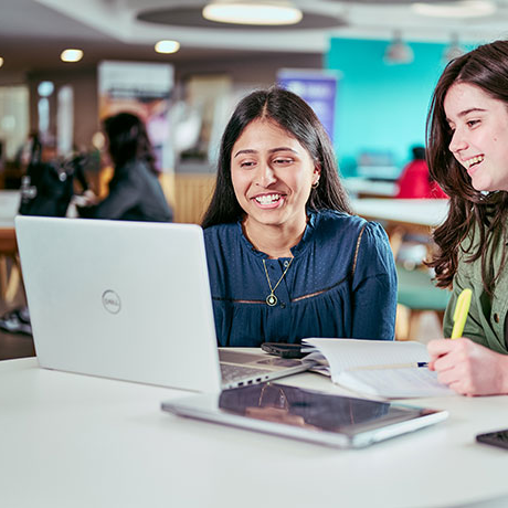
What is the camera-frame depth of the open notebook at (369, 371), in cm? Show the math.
Opposite edges: (303, 340), (454, 393)
Actual size parallel to the image plane ~ 26.5 cm
Size in the image = sqrt((454 - 303)**2 + (393 - 340)**2) = 160 px
Focal length ~ 860 px
Depth = focal length * actual size / size in the image = 860 * 26.5 / 160 = 142.4 cm
